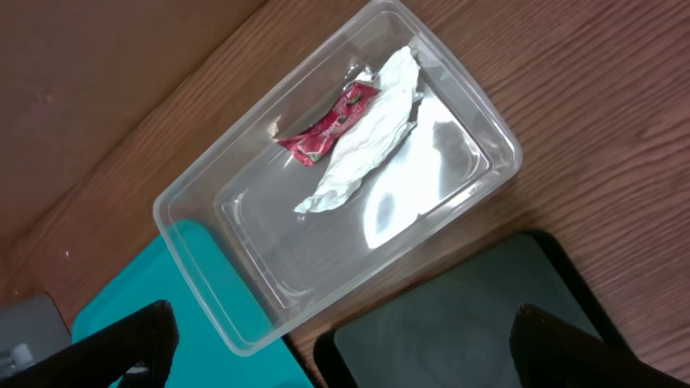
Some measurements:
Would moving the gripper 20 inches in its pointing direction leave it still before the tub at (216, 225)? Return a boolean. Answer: false
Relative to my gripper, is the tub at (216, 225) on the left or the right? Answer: left
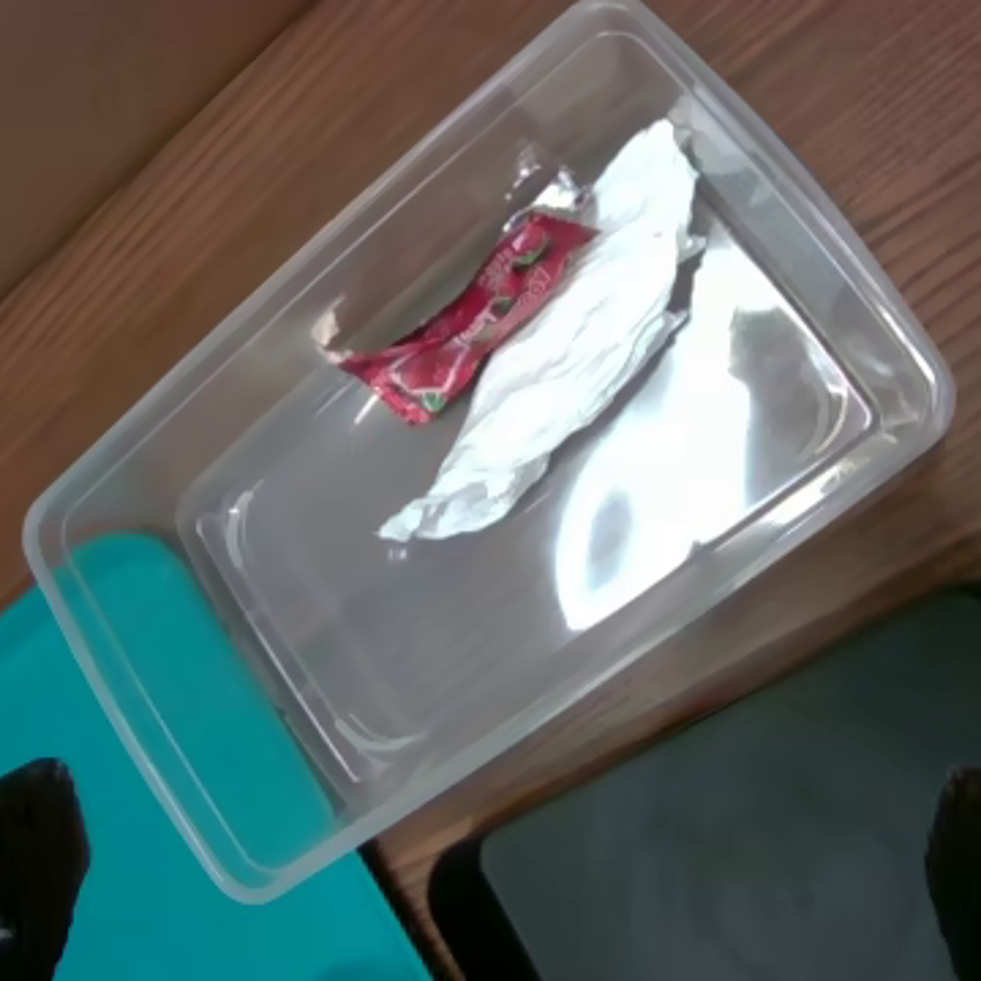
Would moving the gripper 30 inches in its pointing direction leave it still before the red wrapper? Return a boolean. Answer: false
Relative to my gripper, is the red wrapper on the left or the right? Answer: left
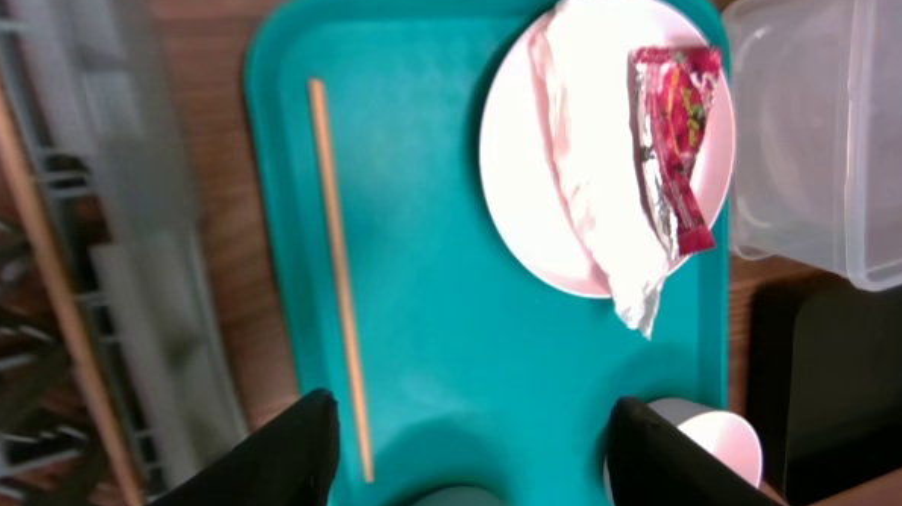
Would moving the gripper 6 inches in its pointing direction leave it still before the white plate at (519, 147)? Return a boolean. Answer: true
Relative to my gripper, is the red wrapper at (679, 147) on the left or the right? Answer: right
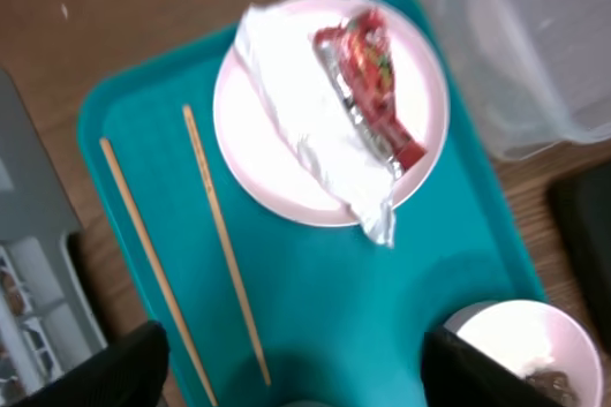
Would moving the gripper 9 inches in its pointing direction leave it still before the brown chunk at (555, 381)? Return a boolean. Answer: false
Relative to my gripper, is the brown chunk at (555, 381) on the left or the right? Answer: right
